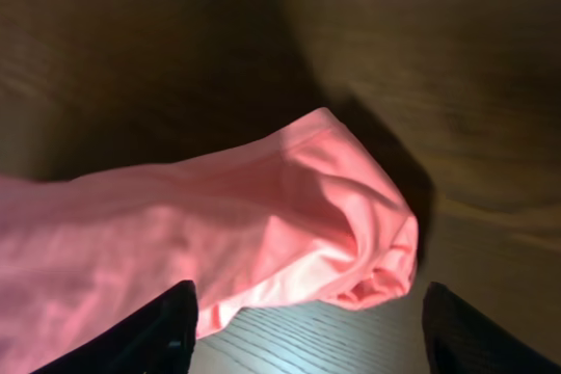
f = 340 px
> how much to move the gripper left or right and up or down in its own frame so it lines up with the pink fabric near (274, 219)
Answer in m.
left 0.021 meters, down 0.031 meters
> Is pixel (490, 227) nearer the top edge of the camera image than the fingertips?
yes
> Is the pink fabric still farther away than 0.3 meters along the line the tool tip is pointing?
no
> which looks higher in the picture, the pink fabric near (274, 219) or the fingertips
the pink fabric near (274, 219)
